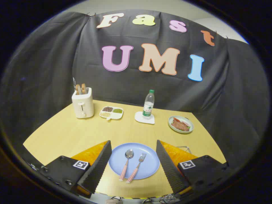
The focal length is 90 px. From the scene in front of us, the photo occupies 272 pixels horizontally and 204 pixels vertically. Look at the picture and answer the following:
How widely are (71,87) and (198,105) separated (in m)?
1.37

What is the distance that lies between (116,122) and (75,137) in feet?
0.82

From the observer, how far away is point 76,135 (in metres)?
0.35

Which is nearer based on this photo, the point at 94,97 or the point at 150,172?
the point at 150,172

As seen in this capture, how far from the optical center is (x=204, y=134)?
1.588ft

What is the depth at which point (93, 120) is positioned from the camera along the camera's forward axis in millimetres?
490

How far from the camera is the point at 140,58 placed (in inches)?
26.34

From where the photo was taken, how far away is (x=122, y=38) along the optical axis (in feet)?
1.93

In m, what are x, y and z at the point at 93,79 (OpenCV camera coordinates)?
(-0.387, -0.242, 0.763)

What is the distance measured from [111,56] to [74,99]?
19.97 inches

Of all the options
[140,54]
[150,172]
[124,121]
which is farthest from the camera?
[140,54]

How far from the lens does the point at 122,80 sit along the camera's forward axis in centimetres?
75.9

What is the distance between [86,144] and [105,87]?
598mm

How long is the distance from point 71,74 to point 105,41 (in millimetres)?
508

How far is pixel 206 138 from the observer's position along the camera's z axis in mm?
440

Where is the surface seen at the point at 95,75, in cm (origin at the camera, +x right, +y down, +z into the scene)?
(-35.8, -26.9, 75.0)

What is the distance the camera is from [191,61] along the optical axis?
2.080 feet

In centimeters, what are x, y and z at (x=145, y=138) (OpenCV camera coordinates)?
(4.8, 20.4, 42.0)

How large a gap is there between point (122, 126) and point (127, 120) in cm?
7.4

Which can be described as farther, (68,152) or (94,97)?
(94,97)

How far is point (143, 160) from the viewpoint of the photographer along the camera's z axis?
0.911 ft

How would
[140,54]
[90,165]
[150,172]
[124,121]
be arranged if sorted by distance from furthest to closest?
1. [140,54]
2. [124,121]
3. [150,172]
4. [90,165]
